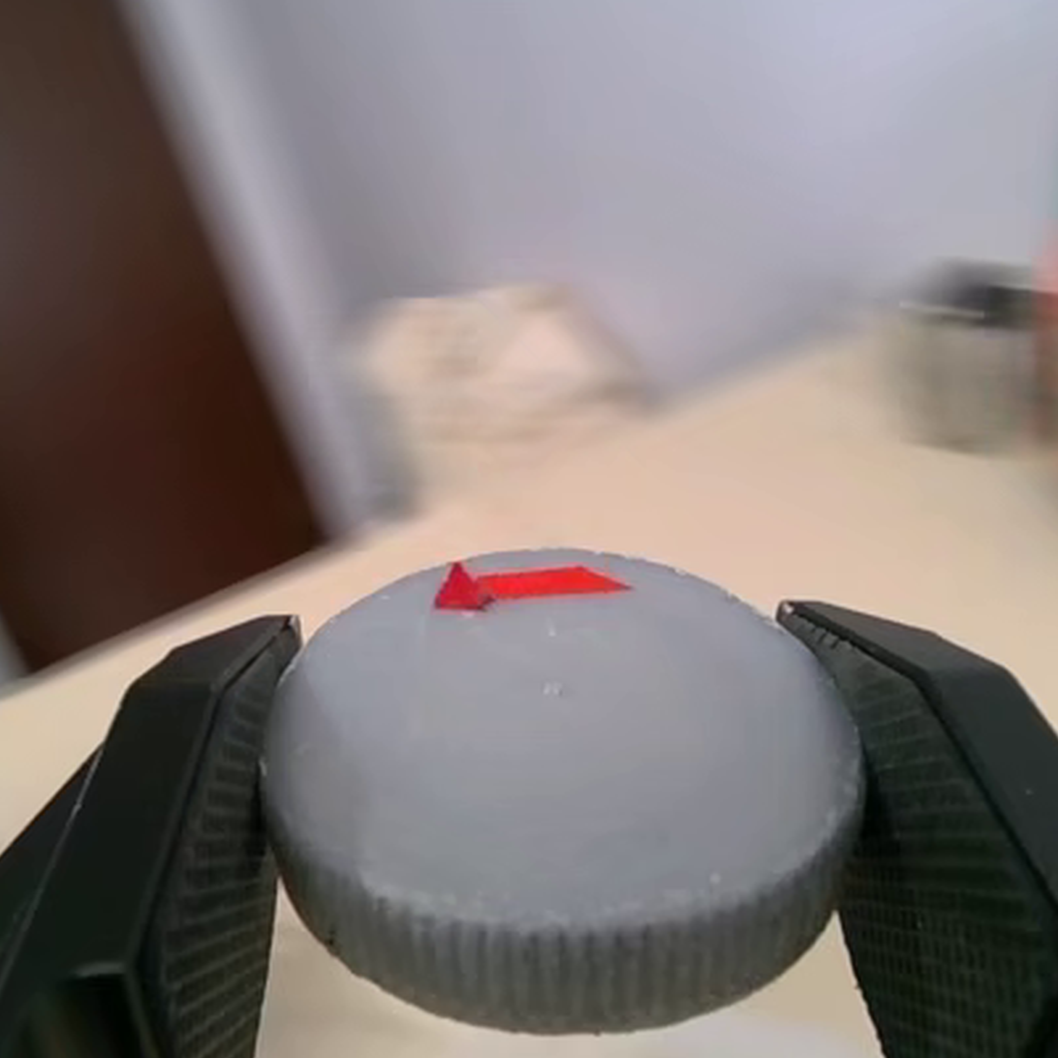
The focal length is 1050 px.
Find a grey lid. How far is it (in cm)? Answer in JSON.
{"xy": [558, 816], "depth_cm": 7.4}
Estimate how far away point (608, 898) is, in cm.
6.8
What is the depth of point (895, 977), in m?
0.08
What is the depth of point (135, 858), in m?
0.06
